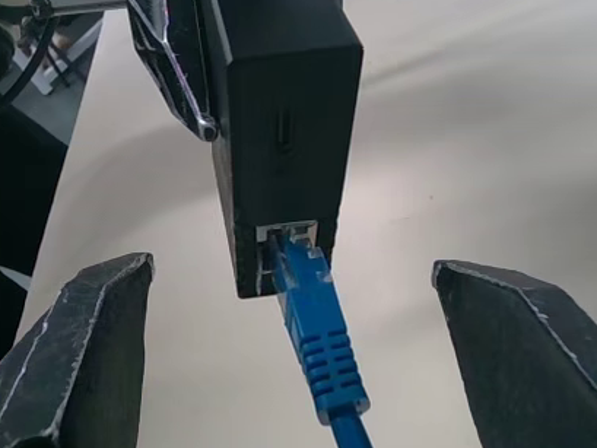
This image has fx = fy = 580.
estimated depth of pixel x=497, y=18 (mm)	309
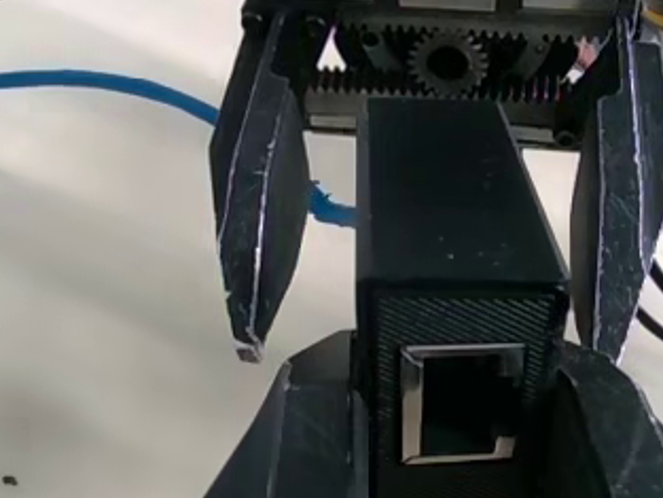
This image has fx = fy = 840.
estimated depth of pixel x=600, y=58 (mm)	159
